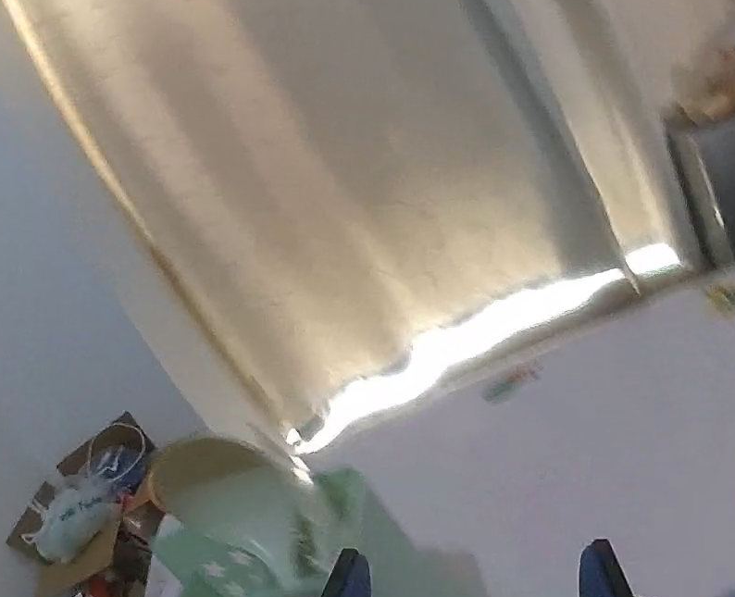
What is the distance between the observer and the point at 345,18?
1.46 m

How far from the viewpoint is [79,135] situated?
1546 mm

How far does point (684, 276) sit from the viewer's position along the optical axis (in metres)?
1.45

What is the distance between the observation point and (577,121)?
1.45 meters

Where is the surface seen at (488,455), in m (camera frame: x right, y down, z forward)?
(0.089, 0.116, 0.407)

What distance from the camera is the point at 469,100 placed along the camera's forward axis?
60.00 inches

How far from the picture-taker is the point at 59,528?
46.53 inches

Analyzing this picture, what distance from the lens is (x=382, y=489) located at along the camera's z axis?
449 mm

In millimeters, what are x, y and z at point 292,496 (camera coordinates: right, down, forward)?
(-28, 69, 196)

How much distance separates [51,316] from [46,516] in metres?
0.53

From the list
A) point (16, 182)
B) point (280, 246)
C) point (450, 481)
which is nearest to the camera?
point (450, 481)

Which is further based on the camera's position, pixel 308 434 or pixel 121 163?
pixel 308 434

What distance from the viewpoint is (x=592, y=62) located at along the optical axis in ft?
4.58

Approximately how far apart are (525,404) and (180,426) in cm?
124.7

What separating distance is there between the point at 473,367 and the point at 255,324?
680 mm

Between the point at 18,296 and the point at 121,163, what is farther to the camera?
the point at 121,163

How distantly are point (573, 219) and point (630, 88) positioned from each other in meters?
0.44

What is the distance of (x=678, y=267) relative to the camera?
4.925ft

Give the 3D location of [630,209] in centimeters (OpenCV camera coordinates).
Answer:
(74.6, -28.6, 154.4)

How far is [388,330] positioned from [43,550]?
121.4cm

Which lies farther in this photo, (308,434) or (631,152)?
(308,434)

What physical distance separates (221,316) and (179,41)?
84.9 cm

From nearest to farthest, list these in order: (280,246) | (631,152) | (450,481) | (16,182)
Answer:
(450,481) → (16,182) → (631,152) → (280,246)
